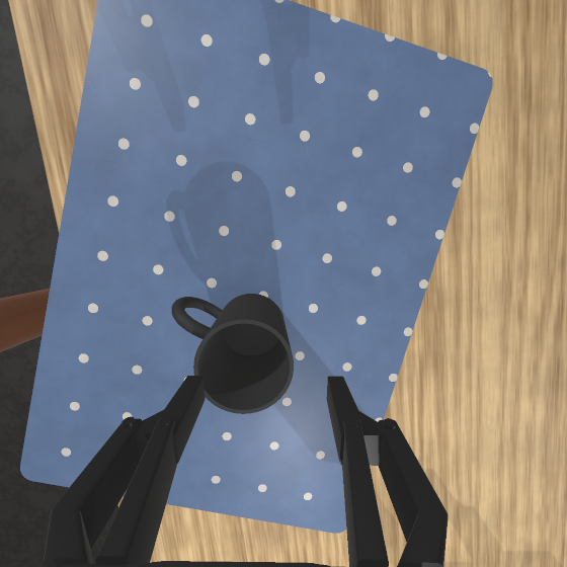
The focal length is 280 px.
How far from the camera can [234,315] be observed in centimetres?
20.9

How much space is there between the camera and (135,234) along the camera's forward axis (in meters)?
0.283

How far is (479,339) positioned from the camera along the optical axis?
0.321 metres

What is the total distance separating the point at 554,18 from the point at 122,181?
0.456 meters

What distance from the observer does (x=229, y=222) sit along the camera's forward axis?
0.287m

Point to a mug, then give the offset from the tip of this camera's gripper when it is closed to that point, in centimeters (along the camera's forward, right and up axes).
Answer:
[240, 351], offset (14.9, -3.6, -1.6)

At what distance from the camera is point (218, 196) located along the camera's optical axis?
0.283 metres

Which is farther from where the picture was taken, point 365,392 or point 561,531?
point 561,531

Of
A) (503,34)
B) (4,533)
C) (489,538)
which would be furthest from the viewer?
(4,533)

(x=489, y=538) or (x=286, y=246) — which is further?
(x=489, y=538)

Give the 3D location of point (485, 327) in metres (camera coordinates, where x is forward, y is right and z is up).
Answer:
(0.319, 0.229, -0.050)

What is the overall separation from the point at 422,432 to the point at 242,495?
0.224 metres

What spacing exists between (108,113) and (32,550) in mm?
1581

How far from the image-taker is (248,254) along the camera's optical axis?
292 mm

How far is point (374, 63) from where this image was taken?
0.901ft

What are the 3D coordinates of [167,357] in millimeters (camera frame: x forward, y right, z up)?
(302, -124, -80)

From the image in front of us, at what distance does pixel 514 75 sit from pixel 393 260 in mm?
219

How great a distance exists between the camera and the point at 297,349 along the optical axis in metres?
0.309
